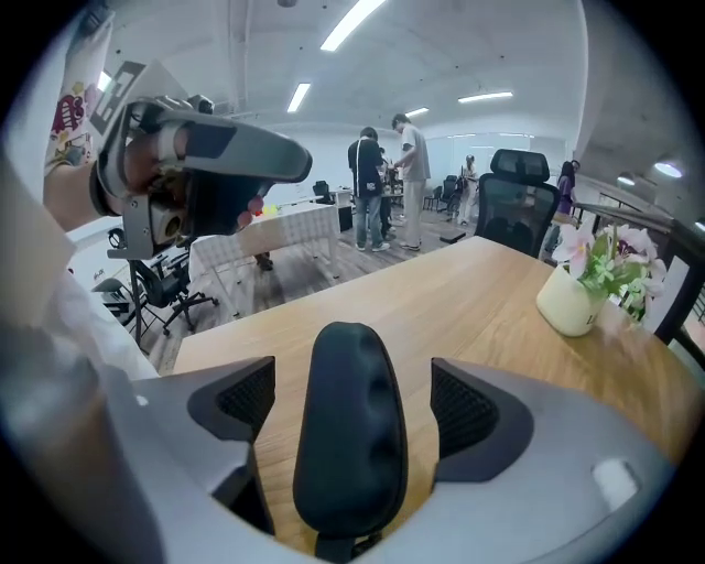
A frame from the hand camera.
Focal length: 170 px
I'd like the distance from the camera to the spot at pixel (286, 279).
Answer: Roughly 81.2 inches.
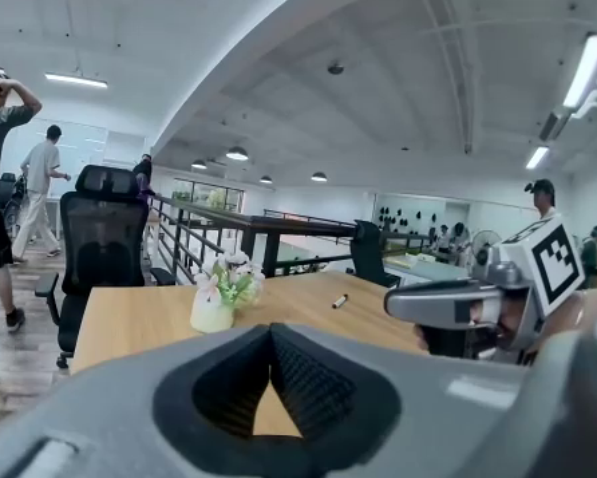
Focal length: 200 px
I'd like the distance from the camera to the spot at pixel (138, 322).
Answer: Roughly 14.7 inches.
